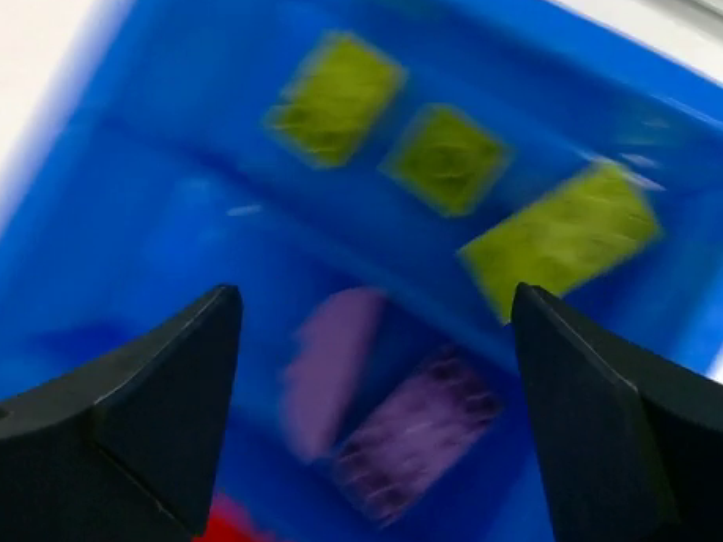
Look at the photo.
From the camera's spot, on which side of the yellow-green sloped plastic brick @ <591, 222> should I tell someone to look for the purple lego @ <441, 408>, left or right?
left
If the purple lego @ <441, 408> were nudged slightly to the left from the camera's view, would the purple lego @ <441, 408> and the yellow-green sloped plastic brick @ <591, 222> end up closer together or further apart?
further apart
